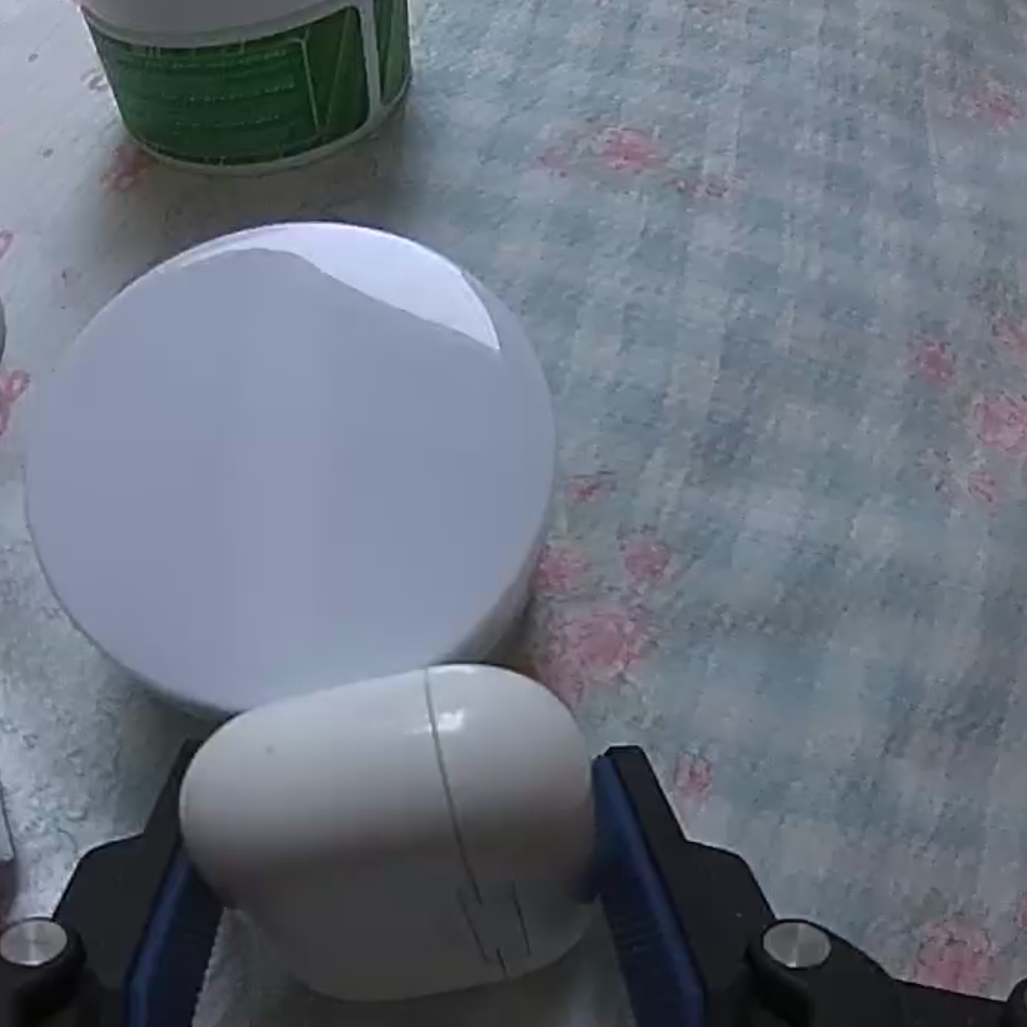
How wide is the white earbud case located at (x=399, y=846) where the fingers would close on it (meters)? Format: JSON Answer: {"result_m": 0.041}
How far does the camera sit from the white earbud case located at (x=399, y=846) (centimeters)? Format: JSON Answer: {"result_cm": 8.9}
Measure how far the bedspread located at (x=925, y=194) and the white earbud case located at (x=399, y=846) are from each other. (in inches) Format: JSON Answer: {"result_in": 6.9}
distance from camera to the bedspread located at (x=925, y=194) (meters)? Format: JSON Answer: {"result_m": 0.166}
